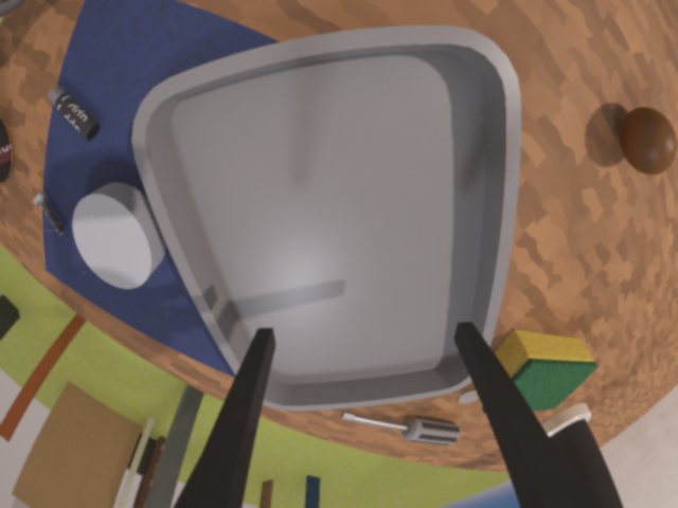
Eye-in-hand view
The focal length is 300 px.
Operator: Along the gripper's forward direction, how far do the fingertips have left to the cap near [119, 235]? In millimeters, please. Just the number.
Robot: 36
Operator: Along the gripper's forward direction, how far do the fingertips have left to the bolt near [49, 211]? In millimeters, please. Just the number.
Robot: 47
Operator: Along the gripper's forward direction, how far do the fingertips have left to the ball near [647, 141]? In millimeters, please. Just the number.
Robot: 17
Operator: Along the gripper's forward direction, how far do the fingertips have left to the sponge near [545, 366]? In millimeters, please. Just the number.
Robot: 28
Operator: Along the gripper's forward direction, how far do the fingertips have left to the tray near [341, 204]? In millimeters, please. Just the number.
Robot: 51
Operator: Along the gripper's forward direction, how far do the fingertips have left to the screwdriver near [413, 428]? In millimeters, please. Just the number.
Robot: 58
